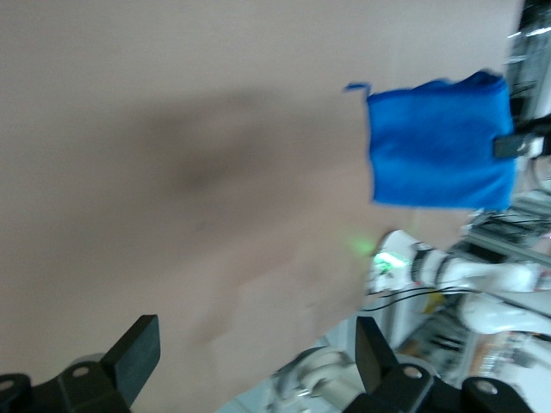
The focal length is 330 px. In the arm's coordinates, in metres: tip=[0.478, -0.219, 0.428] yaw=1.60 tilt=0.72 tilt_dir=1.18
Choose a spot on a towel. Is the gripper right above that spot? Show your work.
Towel: at (440, 142)
Spot straight below the gripper: (84, 174)
Offset right in the image ≈ 0.320 m
Offset up in the image ≈ 0.051 m
Image right, in the arm's axes = (cos(yaw), sin(yaw)) = (cos(1.60), sin(1.60)) = (-0.029, 1.000)
Image up, in the arm's axes = (-sin(yaw), cos(yaw)) = (-1.000, -0.029)
Move = offset right · image right + offset up · image up = 0.320 · (-0.029, 1.000) + 0.051 · (-1.000, -0.029) = (-0.060, 0.319) m
Target = tip + move = (0.478, -0.219) + (-0.060, 0.319) = (0.418, 0.100) m
Distance to move = √((-0.060)² + 0.319²) = 0.325 m
Lined up (within 0.02 m)? 0.325 ≥ 0.02, so no
